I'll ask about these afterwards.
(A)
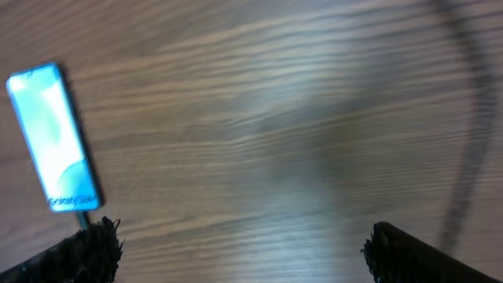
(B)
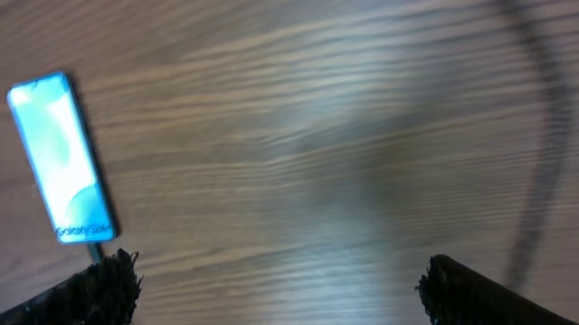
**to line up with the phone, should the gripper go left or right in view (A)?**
left

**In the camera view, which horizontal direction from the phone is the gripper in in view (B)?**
right

